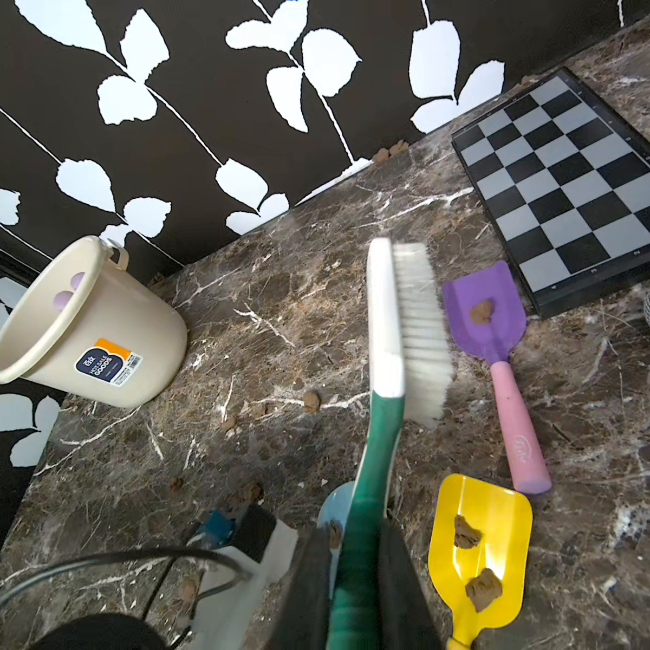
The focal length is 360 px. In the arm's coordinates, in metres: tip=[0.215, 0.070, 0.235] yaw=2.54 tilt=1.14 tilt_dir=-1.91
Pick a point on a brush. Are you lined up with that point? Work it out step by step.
Brush: at (384, 338)
Going straight down, the gripper lands at: (353, 541)
Offset right in the image ≈ 0.009 m
Offset up in the image ≈ 0.061 m
Image right, in the arm's axes = (cos(yaw), sin(yaw)) = (cos(2.54), sin(2.54)) = (-0.824, 0.566)
Image up, in the arm's axes = (-sin(yaw), cos(yaw)) = (-0.566, -0.824)
Move = offset right × image right + offset up × image up = 0.009 × (-0.824, 0.566) + 0.061 × (-0.566, -0.824) = (-0.042, -0.045) m
Goal = tip + move = (0.215, 0.070) + (-0.042, -0.045) = (0.173, 0.025) m
Length of the move = √((-0.042)² + (-0.045)²) = 0.062 m
Lined up (within 0.02 m)? 0.062 ≥ 0.02, so no
